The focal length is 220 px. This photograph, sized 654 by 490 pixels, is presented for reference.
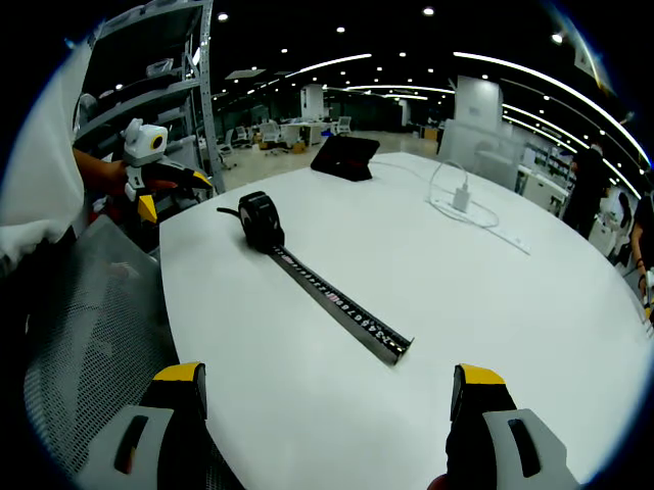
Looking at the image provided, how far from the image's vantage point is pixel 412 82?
4.040 m

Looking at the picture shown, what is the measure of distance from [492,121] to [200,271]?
529.6cm

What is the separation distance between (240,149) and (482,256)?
5.548 metres

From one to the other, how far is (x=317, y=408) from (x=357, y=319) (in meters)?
0.100

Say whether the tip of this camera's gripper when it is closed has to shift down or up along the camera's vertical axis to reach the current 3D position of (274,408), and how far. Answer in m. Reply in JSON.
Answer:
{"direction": "down", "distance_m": 0.070}

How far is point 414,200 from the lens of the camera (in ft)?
1.586

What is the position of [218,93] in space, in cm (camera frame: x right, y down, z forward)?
(-285.4, -424.3, 373.1)

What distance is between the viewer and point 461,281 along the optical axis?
0.896 feet

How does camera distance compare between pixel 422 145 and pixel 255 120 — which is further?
pixel 255 120

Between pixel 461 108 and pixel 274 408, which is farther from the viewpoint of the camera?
pixel 461 108

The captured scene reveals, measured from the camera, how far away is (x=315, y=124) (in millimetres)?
3635

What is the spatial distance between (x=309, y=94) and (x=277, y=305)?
19.510ft

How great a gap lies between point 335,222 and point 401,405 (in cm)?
31.9

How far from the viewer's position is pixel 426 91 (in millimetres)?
4045

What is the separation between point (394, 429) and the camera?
13.7cm

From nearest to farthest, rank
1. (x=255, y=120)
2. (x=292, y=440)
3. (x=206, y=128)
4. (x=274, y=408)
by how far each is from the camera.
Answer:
(x=292, y=440), (x=274, y=408), (x=206, y=128), (x=255, y=120)

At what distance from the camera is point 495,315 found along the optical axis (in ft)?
0.725

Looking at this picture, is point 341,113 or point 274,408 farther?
point 341,113

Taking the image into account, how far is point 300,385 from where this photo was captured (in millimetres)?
173

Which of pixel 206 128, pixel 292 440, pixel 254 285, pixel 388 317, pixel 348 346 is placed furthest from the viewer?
pixel 206 128

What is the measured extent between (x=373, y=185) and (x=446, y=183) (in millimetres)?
284

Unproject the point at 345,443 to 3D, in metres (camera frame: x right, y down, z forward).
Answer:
(0.013, 0.151, 0.130)

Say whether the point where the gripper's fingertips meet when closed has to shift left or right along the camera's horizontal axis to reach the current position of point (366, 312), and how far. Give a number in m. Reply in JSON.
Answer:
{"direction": "right", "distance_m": 0.034}

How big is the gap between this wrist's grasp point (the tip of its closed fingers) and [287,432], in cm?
9.3

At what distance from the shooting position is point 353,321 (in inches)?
8.49

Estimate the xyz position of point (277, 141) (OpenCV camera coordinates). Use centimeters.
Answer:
(-109.5, -246.0, 392.8)

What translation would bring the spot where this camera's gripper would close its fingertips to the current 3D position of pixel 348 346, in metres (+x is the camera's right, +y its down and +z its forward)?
(0.015, 0.026, 0.080)
